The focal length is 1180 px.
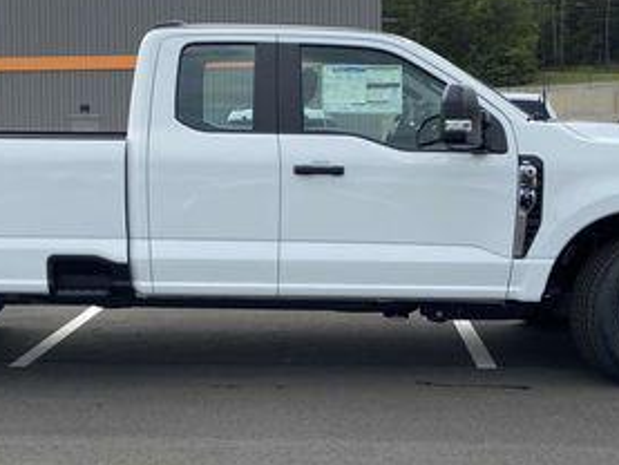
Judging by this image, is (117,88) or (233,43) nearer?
(233,43)

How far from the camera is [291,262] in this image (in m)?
6.82

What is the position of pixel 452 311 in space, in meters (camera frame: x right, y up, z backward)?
(0.84, -0.47, -7.05)

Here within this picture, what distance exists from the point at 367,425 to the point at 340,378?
113 centimetres

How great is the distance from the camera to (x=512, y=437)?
6.21 meters

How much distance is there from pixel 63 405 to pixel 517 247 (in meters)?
2.78

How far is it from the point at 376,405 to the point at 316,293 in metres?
0.73

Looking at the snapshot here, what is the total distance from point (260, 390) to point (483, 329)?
2.63m

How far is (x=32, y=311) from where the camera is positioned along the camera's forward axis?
32.8 ft

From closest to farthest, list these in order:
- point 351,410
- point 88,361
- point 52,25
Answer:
point 351,410, point 88,361, point 52,25

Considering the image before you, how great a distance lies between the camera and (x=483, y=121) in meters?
6.74

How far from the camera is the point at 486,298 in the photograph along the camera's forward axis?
6.93 m

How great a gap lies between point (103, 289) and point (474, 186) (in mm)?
2233

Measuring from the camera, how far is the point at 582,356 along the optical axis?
25.2ft

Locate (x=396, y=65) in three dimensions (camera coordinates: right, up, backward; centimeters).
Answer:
(51, 98, -694)

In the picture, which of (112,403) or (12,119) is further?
(12,119)

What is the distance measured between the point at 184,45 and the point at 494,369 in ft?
9.61

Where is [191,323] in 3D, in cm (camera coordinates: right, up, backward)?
(-95, -73, -947)

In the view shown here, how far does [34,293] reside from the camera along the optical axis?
6.87 m

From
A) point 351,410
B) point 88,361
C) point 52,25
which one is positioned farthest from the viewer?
point 52,25

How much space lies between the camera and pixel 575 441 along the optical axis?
613 centimetres

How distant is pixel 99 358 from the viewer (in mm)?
8114

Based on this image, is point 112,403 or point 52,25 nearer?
point 112,403
